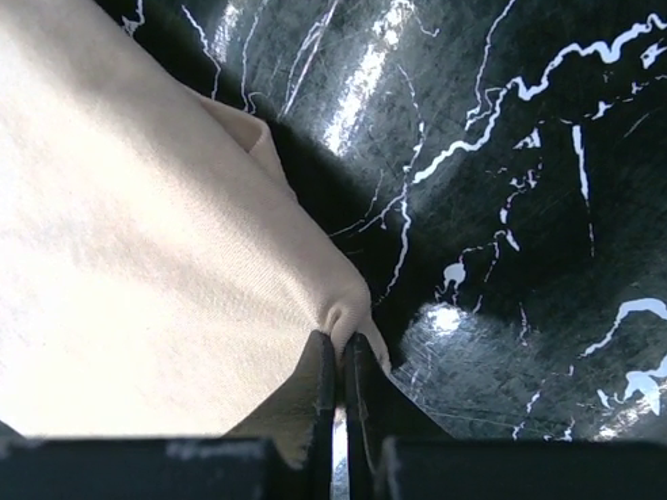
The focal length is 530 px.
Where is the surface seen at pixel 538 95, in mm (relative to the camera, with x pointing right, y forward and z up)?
(47, 122, 36)

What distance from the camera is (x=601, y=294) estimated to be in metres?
0.13

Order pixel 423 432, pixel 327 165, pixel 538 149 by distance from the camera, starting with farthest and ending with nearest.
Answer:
1. pixel 327 165
2. pixel 538 149
3. pixel 423 432

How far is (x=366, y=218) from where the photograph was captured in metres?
0.16

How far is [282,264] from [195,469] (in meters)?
0.11

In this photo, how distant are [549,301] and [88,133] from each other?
5.51 inches

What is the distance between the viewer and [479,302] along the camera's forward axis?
14.9 centimetres

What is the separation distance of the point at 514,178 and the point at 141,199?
4.13 inches

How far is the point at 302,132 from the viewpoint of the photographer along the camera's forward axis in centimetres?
15.7

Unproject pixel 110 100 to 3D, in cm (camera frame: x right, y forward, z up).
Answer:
(-6.4, 15.5, 4.3)

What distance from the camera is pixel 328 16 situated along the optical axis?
5.53 inches

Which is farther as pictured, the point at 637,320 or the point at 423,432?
the point at 637,320

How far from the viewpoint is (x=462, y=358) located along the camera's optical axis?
0.16 meters

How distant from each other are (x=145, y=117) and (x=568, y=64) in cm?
11.2

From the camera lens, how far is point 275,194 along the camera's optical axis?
0.499ft

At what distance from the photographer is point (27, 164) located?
0.590 ft

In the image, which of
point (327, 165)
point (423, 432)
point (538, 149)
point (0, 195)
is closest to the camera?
point (423, 432)

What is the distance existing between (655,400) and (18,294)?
0.723 feet

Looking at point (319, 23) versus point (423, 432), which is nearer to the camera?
point (423, 432)

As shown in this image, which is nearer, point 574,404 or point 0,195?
point 574,404

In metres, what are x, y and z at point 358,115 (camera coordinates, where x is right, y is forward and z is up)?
(0.007, 0.146, 0.037)

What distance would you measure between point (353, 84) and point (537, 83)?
4.8 centimetres

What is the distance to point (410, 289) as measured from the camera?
0.519 ft
